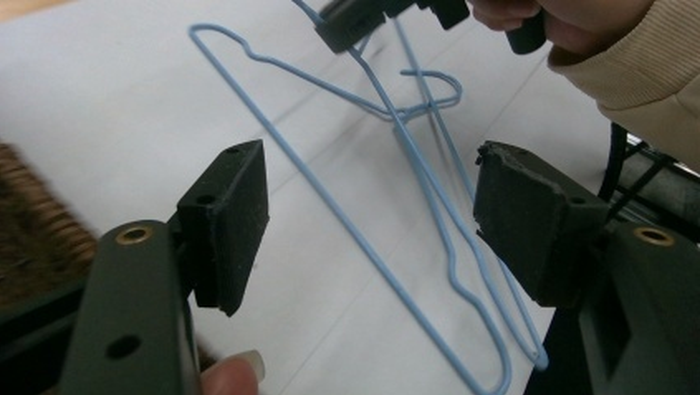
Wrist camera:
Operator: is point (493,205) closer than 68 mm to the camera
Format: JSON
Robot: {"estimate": false}
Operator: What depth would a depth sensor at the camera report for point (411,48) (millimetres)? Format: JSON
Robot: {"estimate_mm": 393}
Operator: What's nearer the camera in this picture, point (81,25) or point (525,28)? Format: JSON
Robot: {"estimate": "point (525,28)"}
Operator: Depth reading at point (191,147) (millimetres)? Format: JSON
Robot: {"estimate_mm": 269}
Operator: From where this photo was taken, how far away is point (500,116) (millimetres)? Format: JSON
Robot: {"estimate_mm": 349}
